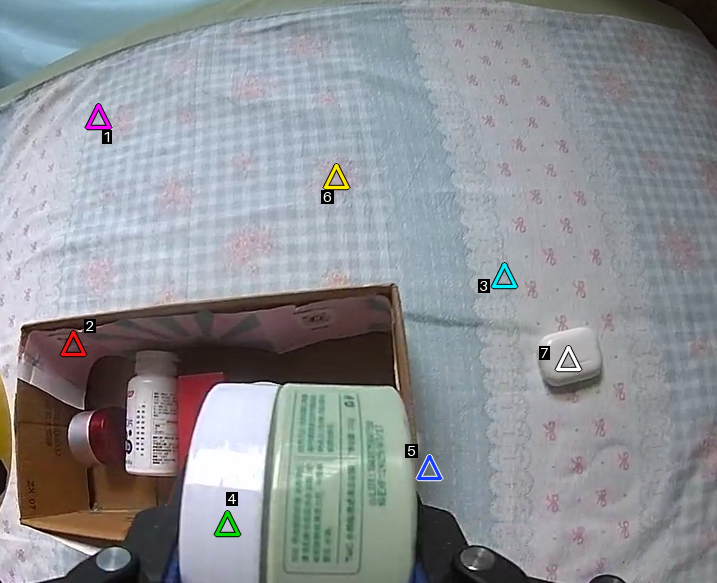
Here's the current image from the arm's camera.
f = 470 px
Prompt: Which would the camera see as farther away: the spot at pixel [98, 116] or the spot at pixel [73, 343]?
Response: Farther: the spot at pixel [98, 116]

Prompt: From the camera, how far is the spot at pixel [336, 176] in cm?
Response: Depth: 44.4 centimetres.

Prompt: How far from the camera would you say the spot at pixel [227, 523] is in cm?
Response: The camera is 7.2 centimetres from the spot at pixel [227, 523].

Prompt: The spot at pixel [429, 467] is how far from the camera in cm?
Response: That's 35.6 centimetres.

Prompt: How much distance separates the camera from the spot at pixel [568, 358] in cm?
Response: 35.7 centimetres from the camera.

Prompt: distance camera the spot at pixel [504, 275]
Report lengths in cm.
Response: Somewhere near 39.7 centimetres.

